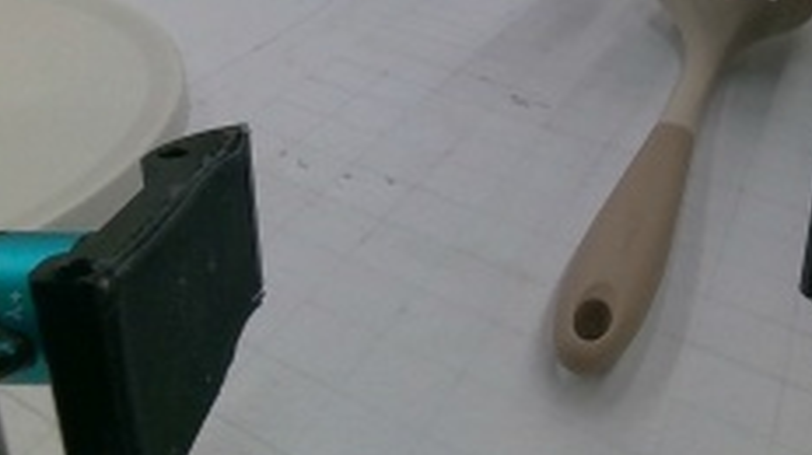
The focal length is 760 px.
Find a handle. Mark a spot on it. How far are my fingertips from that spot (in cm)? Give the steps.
Where the fingertips would meet: at (528, 178), depth ≈ 11.2 cm
Handle: at (614, 267), depth ≈ 19.4 cm
Ahead = object depth − fingertip depth = 19.4 − 11.2 = 8.2 cm
Right of the fingertips ≈ 3.0 cm
Down from the fingertips ≈ 2.8 cm
Total distance = √(ahead² + right² + down²) = √(8.2² + 3.0² + 2.8²) = 9.2 cm
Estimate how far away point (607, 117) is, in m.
0.293
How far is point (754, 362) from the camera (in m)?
0.193
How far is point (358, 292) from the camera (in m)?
0.204
